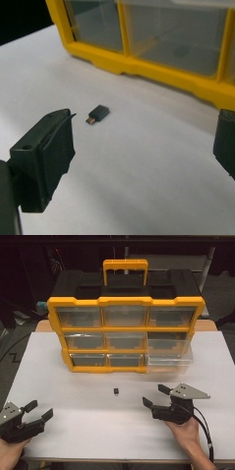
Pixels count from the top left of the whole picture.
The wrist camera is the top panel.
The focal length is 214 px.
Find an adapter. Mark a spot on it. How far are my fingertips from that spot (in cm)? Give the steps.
Where the fingertips would meet: at (143, 130), depth ≈ 11.2 cm
Adapter: at (97, 115), depth ≈ 22.4 cm
Ahead = object depth - fingertip depth = 22.4 - 11.2 = 11.2 cm
Right of the fingertips ≈ -4.0 cm
Down from the fingertips ≈ -0.9 cm
Straight-line distance = sqrt(ahead^2 + right^2 + down^2) = sqrt(11.2^2 + (-4.0)^2 + (-0.9)^2) = 11.9 cm
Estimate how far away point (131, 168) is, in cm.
17.5
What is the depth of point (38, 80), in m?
0.311
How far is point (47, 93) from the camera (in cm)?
28.1
